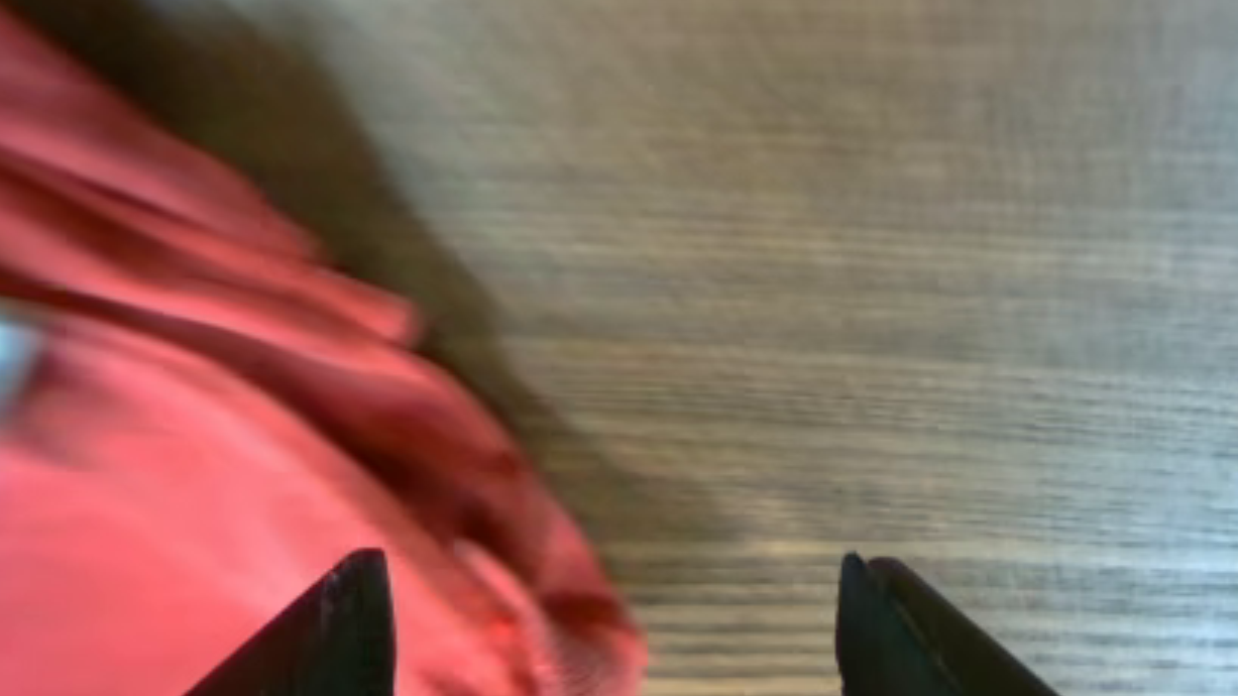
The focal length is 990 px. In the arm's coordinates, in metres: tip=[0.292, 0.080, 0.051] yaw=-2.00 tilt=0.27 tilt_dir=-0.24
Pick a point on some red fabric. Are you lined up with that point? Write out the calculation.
Red fabric: pixel (234, 440)
Where the gripper would land: (660, 398)
Gap right in the picture ≈ -0.066 m
Gap up in the picture ≈ -0.006 m
Picture right, in the arm's axes = (cos(yaw), sin(yaw)) = (cos(-2.00), sin(-2.00)) = (-0.416, -0.909)
Picture up, in the arm's axes = (-sin(yaw), cos(yaw)) = (0.909, -0.416)
Move = gap right × picture right + gap up × picture up = -0.066 × (-0.416, -0.909) + (-0.006) × (0.909, -0.416) = (0.022, 0.062) m
Target = tip + move = (0.292, 0.080) + (0.022, 0.062) = (0.314, 0.142) m
Distance to move = √(0.022² + 0.062²) = 0.066 m
Lined up (within 0.02 m)? 0.066 ≥ 0.02, so no
